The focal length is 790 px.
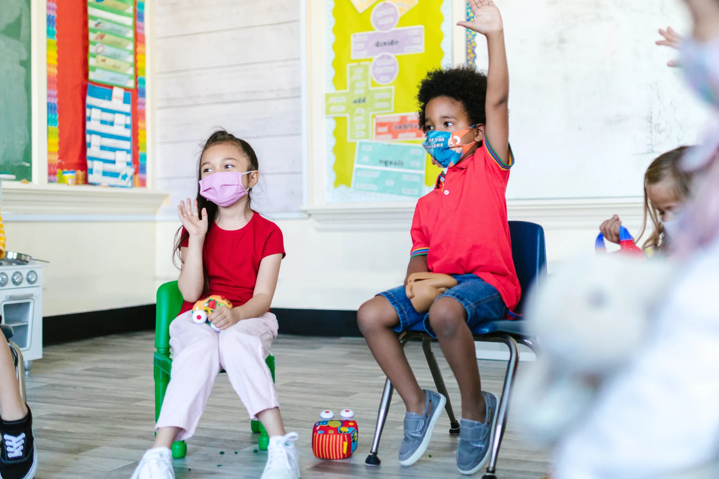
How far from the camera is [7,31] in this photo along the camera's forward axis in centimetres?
381

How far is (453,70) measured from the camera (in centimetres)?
218

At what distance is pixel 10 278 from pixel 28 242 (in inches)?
27.9

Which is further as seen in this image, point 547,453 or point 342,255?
point 342,255

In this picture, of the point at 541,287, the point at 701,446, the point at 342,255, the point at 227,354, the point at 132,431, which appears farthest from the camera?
the point at 342,255

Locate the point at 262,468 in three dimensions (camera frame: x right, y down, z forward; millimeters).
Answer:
(-240, 564, 1944)

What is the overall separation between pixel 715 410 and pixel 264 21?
14.0 ft

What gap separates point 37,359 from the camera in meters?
3.55

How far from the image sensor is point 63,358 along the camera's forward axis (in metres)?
3.66

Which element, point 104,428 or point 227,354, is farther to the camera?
point 104,428

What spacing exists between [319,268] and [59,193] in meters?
1.42

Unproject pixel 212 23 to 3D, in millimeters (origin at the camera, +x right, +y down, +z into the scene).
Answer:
(-853, -1252, 4556)

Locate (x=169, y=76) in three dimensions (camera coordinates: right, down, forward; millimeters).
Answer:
(-1134, -976, 4688)

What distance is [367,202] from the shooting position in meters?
4.14

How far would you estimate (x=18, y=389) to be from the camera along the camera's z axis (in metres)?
1.76

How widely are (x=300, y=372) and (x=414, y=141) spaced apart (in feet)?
4.43

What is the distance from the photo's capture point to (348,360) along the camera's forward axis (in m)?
3.58

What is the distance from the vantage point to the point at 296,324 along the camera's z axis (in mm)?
4395

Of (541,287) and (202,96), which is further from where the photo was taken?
(202,96)

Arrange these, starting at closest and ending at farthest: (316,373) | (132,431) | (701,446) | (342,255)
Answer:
(701,446) < (132,431) < (316,373) < (342,255)

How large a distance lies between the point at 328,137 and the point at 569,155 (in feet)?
4.24

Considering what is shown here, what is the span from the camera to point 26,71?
3921 mm

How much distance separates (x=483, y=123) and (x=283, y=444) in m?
0.98
